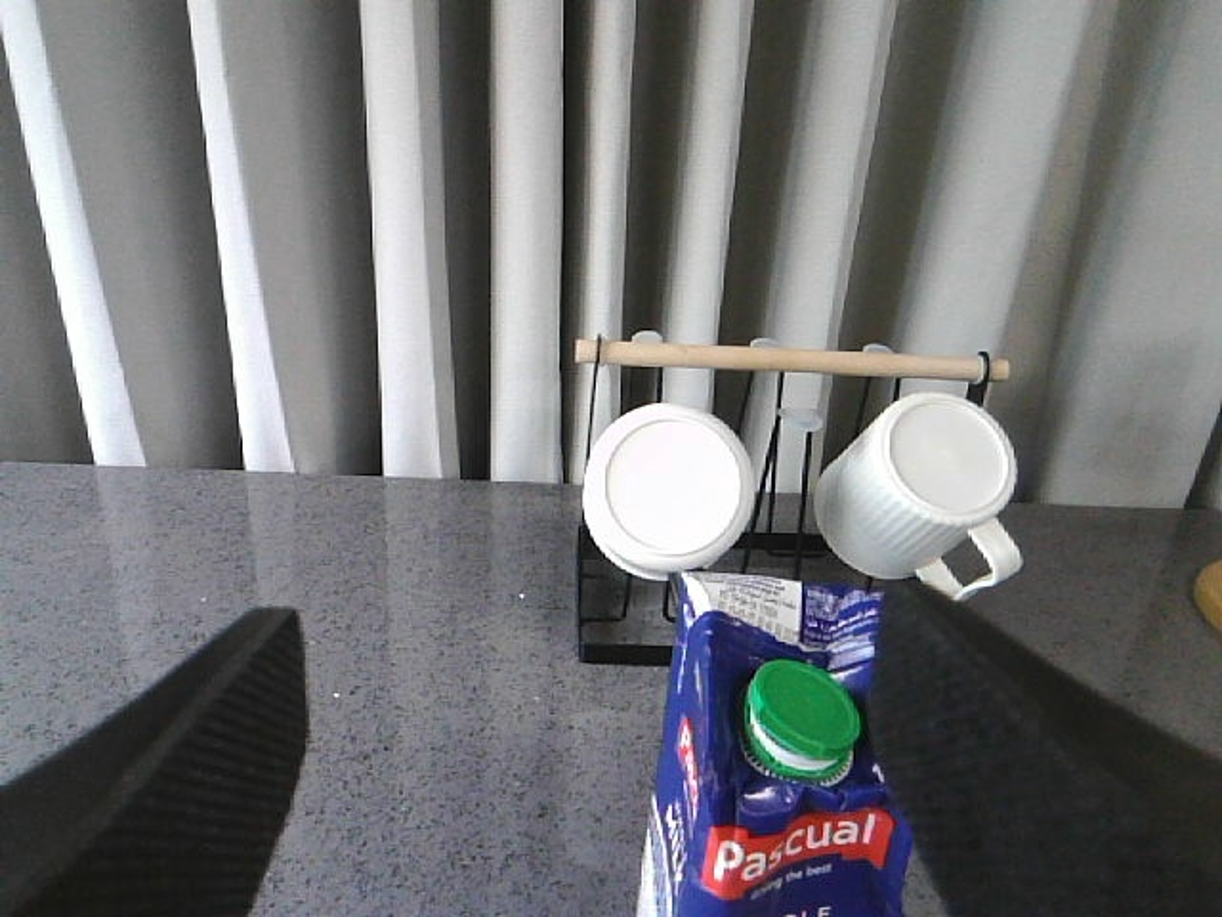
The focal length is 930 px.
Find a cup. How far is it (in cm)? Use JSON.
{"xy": [923, 482], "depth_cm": 47.3}
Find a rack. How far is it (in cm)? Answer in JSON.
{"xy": [608, 591], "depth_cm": 59.7}
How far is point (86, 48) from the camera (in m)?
0.597
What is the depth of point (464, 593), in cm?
60.1
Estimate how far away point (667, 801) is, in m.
0.295
